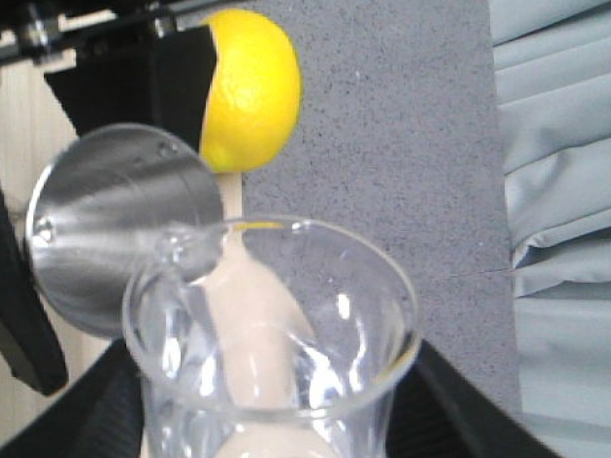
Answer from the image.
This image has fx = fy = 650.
Question: Can you tell how far the surface at column 170, row 182 is from the camera in centimetres?
Answer: 14.1 cm

Question: How far back is the surface at column 276, row 190 relative to the surface at column 112, row 182, as seen by the camera in centimetres?
Answer: 26.5 cm

Question: At what distance from the camera does the surface at column 554, row 316 appear in centimetres?
Answer: 56.7 cm

Question: I need to know: is the surface at column 284, row 114 nearer the camera than the surface at column 332, row 199 is?
Answer: yes

Question: What's the depth of the surface at column 214, row 294 in this frame in centimetres?
Answer: 11.9 cm

Question: Find the real distance, not the image one, between the surface at column 332, row 199 and the surface at column 214, row 294. (in centimetres)
Answer: 31.9 cm

